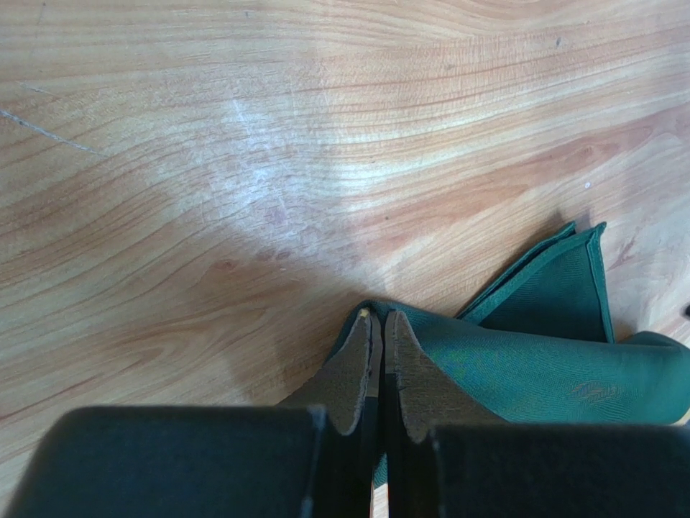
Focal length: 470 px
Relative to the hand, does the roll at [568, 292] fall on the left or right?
right
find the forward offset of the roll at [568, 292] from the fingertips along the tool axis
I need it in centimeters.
4.8
